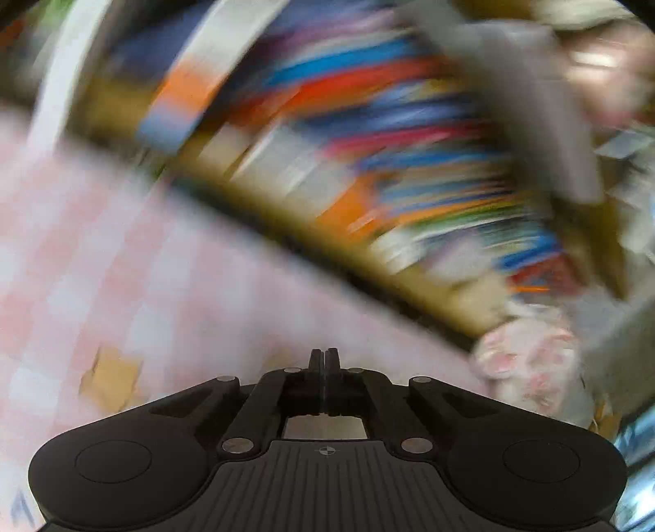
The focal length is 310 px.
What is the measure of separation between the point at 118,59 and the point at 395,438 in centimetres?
36.0

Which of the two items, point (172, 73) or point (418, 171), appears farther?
point (418, 171)

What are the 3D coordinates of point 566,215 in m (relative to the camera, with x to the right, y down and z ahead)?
(0.435, -0.122, 0.428)

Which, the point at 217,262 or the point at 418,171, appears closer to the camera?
the point at 217,262

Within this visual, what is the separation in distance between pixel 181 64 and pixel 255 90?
9.0cm

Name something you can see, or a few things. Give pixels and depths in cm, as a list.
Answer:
- tablecloth (164,287): 16.5 cm

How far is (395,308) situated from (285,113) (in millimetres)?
241

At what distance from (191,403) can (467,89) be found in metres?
0.34

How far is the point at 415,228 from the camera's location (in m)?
0.37

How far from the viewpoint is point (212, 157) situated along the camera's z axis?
223mm

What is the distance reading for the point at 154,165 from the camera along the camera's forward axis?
0.22 metres

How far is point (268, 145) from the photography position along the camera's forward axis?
232 mm

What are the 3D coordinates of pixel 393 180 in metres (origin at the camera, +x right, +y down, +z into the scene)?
(0.072, -0.116, 0.329)

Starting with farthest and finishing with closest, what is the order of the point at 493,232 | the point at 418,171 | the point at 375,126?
the point at 493,232
the point at 418,171
the point at 375,126

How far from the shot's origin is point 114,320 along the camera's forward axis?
12.9 centimetres

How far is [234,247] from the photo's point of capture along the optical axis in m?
0.23

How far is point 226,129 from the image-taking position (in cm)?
24.0

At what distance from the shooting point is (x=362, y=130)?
11.08 inches
